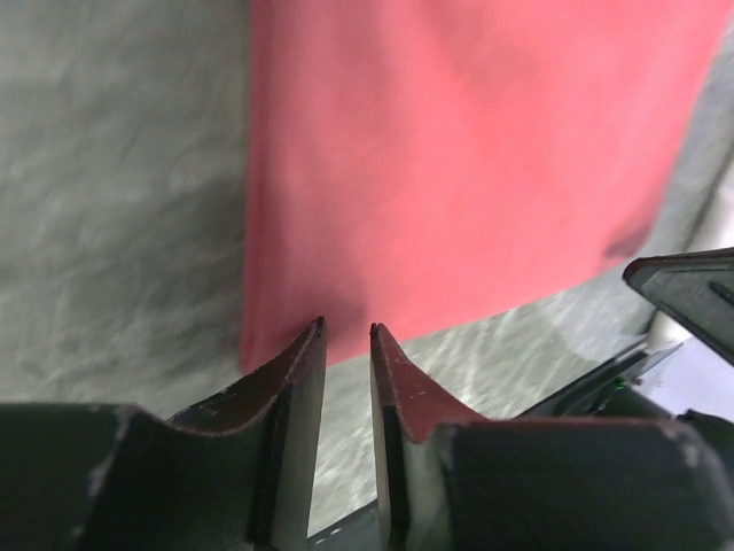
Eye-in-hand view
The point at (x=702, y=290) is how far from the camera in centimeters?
approximately 21.6 centimeters
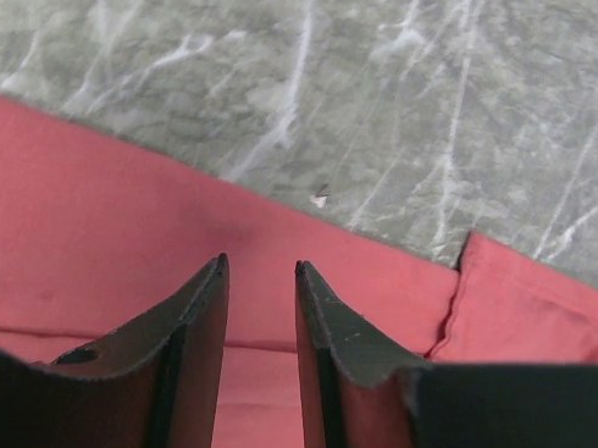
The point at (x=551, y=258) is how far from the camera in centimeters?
approximately 36.4 centimeters
